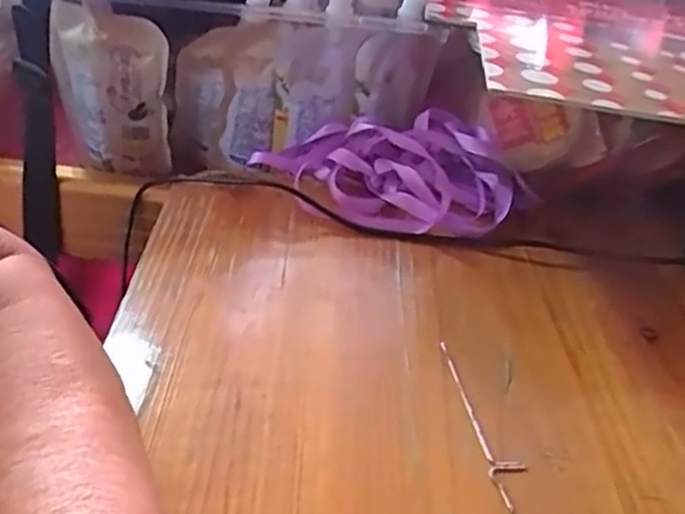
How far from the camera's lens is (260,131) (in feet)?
1.734

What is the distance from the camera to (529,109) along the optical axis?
0.512 metres

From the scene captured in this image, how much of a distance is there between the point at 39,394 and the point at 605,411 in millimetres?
249

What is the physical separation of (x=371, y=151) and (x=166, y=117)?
157mm

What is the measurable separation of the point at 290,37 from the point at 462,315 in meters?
0.249

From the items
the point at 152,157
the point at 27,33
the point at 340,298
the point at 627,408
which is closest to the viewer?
the point at 627,408

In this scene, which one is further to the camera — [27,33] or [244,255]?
[27,33]

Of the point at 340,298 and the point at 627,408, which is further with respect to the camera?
the point at 340,298

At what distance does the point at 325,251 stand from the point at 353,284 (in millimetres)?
33

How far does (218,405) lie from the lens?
0.300 metres

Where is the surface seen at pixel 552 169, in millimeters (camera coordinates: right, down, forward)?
(150, -63, 508)

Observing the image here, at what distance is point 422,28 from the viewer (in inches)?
18.60

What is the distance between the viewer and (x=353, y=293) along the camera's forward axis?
37.4cm

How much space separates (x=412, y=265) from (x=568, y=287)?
0.297 ft

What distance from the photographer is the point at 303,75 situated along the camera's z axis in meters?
0.510

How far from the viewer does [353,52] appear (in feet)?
1.622

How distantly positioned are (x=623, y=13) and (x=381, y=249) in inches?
12.98

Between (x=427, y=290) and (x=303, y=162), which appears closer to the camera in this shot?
(x=427, y=290)

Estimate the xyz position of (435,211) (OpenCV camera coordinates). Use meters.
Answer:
(0.056, -0.027, 0.431)

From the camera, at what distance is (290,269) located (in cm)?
38.4

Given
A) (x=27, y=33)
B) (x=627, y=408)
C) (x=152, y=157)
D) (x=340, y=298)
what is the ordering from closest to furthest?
(x=627, y=408) → (x=340, y=298) → (x=27, y=33) → (x=152, y=157)

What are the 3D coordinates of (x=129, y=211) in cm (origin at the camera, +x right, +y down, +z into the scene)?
(-15.1, -3.2, 50.1)

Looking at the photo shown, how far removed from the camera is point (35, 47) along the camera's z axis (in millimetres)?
443
